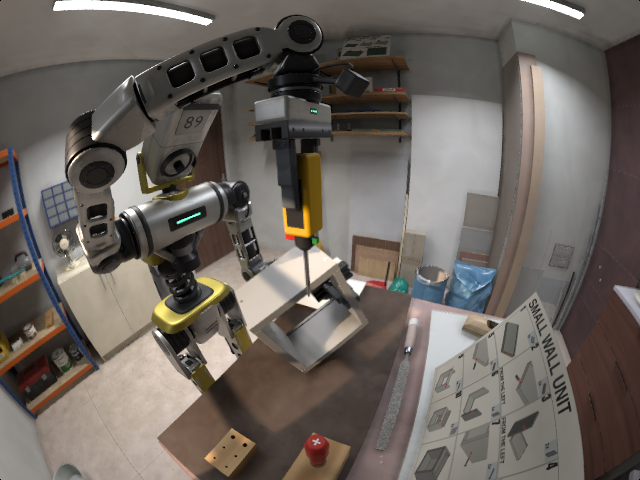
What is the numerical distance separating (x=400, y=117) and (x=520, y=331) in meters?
2.025

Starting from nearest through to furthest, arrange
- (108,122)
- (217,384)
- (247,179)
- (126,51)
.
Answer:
(108,122) → (217,384) → (126,51) → (247,179)

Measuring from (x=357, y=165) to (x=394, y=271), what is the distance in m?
1.141

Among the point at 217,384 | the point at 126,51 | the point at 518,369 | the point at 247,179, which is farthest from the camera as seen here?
the point at 247,179

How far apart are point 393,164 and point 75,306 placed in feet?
9.722

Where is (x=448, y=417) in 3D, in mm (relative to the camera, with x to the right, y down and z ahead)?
(236, 327, 313)

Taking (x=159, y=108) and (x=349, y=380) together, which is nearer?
(x=159, y=108)

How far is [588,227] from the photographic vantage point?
3.455 feet

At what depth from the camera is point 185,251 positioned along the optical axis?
1.923 ft

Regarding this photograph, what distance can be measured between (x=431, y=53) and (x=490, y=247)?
1.881 m

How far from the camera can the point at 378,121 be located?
6.702 ft

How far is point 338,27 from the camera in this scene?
1550mm

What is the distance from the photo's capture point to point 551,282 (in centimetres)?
135.8

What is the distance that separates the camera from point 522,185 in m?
1.250

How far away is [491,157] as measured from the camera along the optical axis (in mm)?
1652

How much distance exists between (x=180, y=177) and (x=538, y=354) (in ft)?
2.703

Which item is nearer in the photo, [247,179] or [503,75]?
[503,75]

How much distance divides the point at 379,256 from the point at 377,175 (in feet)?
2.696

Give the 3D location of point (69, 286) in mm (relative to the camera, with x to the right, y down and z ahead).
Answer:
(-1786, 331, 1019)

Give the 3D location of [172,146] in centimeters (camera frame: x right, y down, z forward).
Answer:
(-31.4, -19.9, 41.8)

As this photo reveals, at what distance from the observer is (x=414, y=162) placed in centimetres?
200.0

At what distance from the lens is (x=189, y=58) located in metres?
0.175

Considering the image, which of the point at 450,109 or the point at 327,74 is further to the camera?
the point at 327,74
